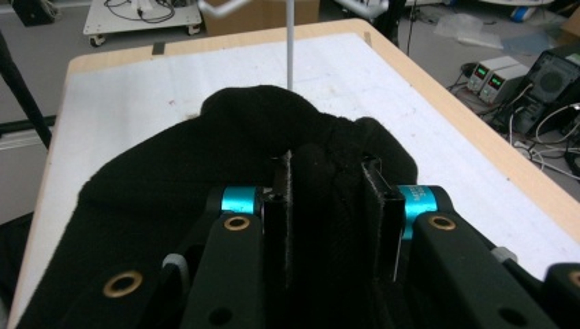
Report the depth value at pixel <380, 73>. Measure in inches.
Roughly 19.4 inches from the viewpoint.
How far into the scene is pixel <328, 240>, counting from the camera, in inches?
The depth is 3.6 inches.
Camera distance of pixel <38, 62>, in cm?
The depth is 166.2 centimetres.
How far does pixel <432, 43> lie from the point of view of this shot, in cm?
The depth is 201.1 centimetres.
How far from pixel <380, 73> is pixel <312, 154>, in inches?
It comes to 17.2 inches.
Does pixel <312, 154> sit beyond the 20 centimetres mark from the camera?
no
